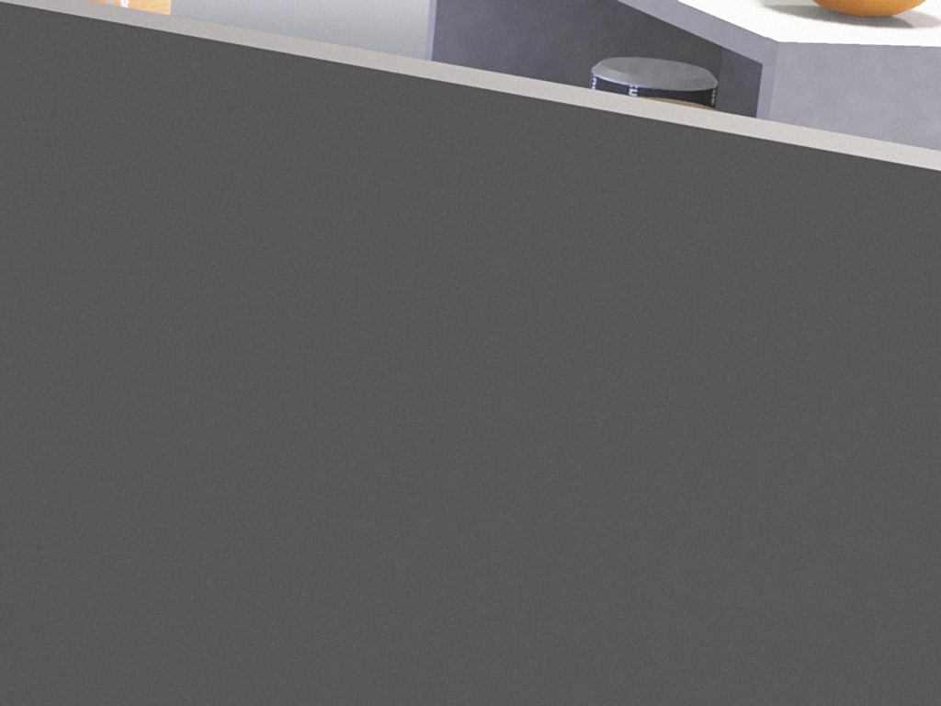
How far apart are the point at (638, 44) and the point at (799, 336) in real space, point to point?
A. 1.92 m
B. 0.91 m
B. 0.91 m
What's the length of the vector from the point at (494, 59) to the point at (111, 551)?
A. 0.51 m
B. 1.28 m
C. 0.32 m
D. 0.81 m
D. 0.81 m
Verify: the point at (638, 44) has smaller depth from the camera than the point at (111, 551).
A. No
B. Yes
A. No
